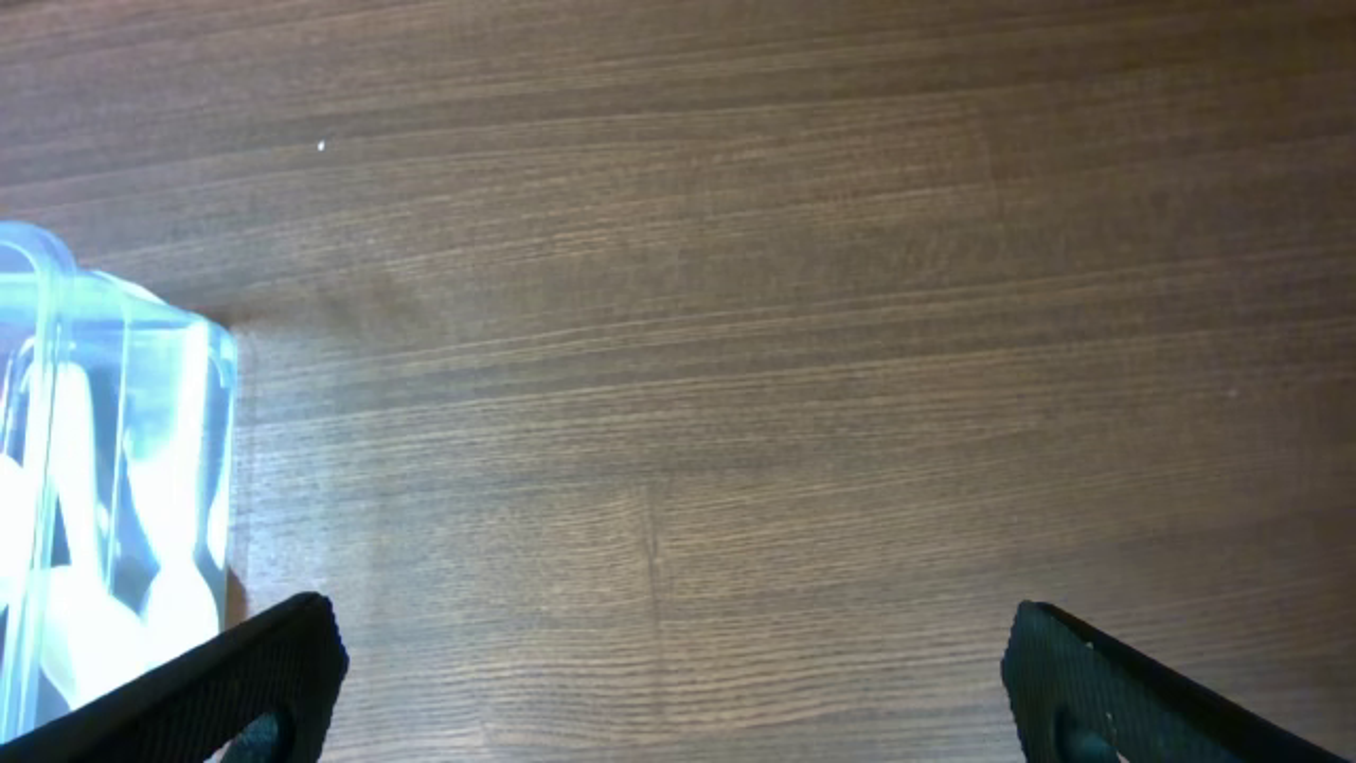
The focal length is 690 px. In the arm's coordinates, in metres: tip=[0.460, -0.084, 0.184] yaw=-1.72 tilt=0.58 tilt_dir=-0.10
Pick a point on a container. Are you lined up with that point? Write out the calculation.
Container: at (115, 361)
Where the gripper would land: (687, 532)
Offset right in the image ≈ -0.260 m
Offset up in the image ≈ 0.073 m
Image right, in the arm's axes = (cos(yaw), sin(yaw)) = (cos(-1.72), sin(-1.72)) = (-0.149, -0.989)
Image up, in the arm's axes = (-sin(yaw), cos(yaw)) = (0.989, -0.149)
Move = offset right × image right + offset up × image up = -0.260 × (-0.149, -0.989) + 0.073 × (0.989, -0.149) = (0.111, 0.246) m
Goal = tip + move = (0.460, -0.084) + (0.111, 0.246) = (0.571, 0.162) m
Distance to move = √(0.111² + 0.246²) = 0.270 m
Lined up (within 0.02 m)? 0.270 ≥ 0.02, so no
